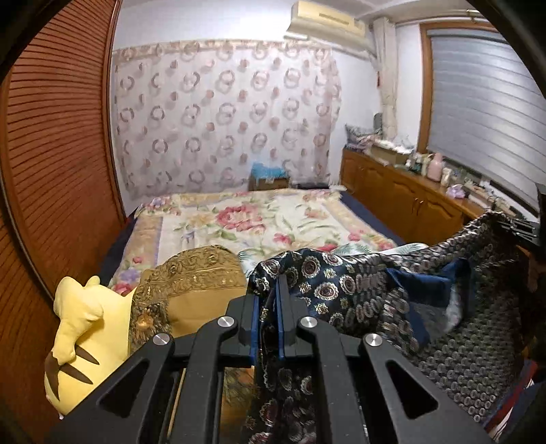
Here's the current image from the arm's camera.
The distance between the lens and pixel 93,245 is 2.1 feet.
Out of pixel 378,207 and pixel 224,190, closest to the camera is pixel 378,207.
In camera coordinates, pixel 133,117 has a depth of 4.7 feet.
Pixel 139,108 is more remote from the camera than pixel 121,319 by 3.3 feet.
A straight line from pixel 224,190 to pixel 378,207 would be 4.8 feet long.
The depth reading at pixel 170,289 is 0.9 feet.
